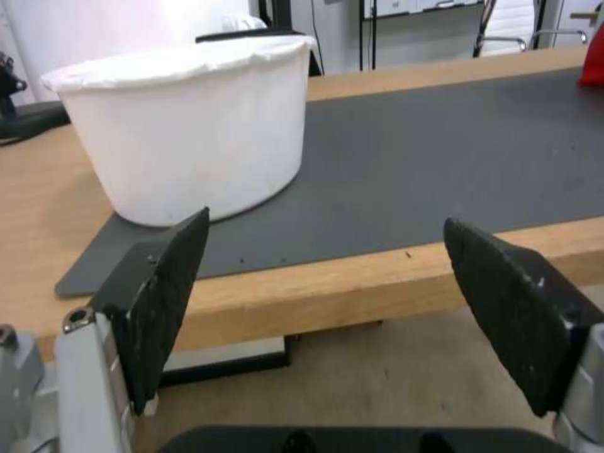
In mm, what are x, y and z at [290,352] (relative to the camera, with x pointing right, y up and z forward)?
(-42, -361, 1185)

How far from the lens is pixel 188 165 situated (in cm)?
23.7

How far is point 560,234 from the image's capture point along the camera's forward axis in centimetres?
20.7

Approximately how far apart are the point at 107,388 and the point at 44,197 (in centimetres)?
38.2

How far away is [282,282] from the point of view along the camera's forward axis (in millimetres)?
199

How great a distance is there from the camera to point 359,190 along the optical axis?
281mm

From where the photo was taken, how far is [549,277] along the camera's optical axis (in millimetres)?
85

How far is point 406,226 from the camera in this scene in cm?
23.1

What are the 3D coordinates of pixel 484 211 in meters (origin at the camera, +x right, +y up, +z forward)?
(0.141, 0.010, 0.235)

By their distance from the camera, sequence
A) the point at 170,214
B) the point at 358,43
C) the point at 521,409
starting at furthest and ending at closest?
the point at 358,43
the point at 521,409
the point at 170,214

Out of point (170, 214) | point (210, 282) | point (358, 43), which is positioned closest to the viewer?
point (210, 282)

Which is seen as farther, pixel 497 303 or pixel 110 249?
pixel 110 249

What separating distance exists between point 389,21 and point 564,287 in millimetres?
3173

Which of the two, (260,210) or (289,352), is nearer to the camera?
(260,210)

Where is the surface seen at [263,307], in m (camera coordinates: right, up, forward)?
(-0.023, -0.037, 0.190)

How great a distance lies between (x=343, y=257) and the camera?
0.21m

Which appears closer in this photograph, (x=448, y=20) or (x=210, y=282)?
(x=210, y=282)

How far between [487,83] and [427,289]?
483 mm

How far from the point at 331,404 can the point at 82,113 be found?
3.202 ft

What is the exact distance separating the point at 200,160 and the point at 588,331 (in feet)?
0.75

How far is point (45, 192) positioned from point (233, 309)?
31.8cm

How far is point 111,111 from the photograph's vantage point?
0.21 metres

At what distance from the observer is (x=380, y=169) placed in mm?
310
